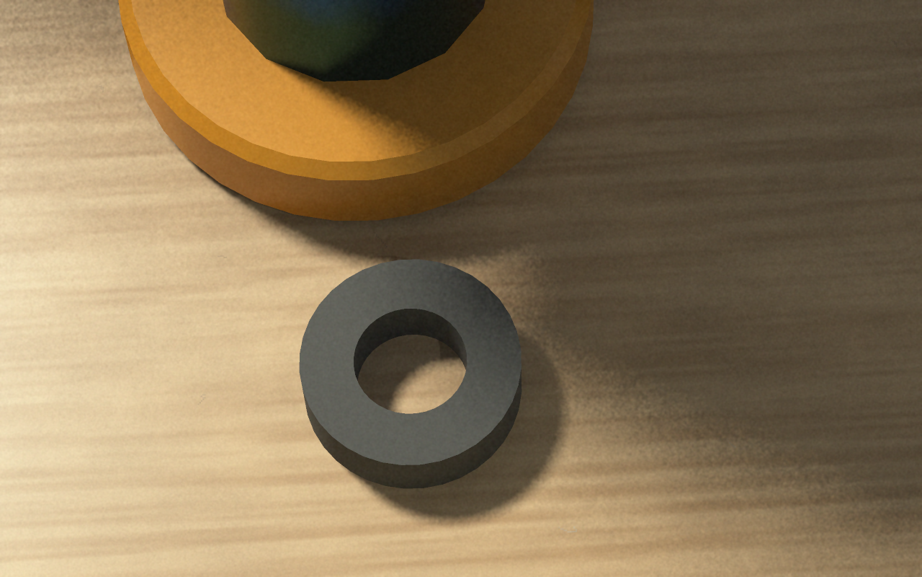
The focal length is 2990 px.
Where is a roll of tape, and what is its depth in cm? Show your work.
Position in the image: (386, 316)
Edge pixels: (410, 260), (410, 487)
Span in the image = 487 − 260 = 227 px
Actual span ≈ 6.5 cm
Depth = focal length × actual span ÷ span in the image = 2990 × 6.5 ÷ 227 = 85.6 cm
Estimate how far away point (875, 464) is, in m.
0.847
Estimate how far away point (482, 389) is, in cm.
83.8
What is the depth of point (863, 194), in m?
0.881
